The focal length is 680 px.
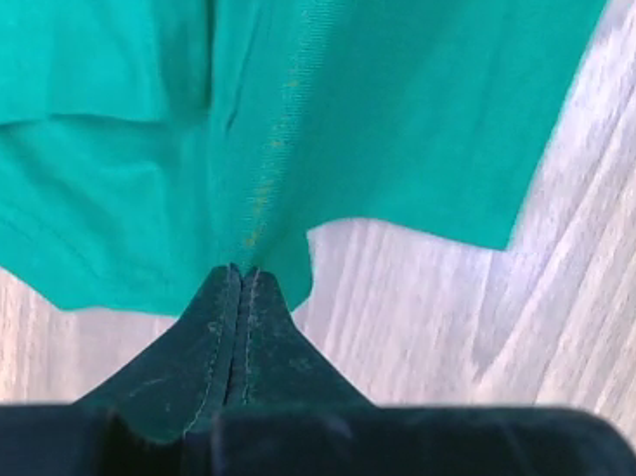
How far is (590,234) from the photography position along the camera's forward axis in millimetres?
234

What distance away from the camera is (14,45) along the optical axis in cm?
21.7

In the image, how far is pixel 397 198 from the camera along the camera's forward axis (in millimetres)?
230

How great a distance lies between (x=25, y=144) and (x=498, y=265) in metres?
0.170

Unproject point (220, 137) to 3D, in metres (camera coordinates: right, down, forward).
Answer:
(-0.033, -0.034, 0.224)

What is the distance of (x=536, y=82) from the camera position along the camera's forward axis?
0.214 m

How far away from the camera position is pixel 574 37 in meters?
0.209

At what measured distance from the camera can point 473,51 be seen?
21.0 centimetres

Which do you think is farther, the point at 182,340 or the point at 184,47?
the point at 184,47

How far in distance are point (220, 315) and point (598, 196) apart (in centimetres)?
16.2

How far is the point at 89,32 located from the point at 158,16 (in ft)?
0.081

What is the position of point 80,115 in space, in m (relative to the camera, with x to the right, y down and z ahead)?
(-0.081, -0.042, 0.223)

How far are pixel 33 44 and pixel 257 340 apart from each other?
0.541 feet

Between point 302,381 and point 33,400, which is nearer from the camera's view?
point 302,381

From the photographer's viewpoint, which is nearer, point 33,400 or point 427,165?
point 427,165

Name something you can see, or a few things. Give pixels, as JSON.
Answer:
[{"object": "pinched cloth", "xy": [250, 236]}]

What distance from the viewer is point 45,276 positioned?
25.1 centimetres

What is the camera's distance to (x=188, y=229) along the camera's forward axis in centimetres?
23.9
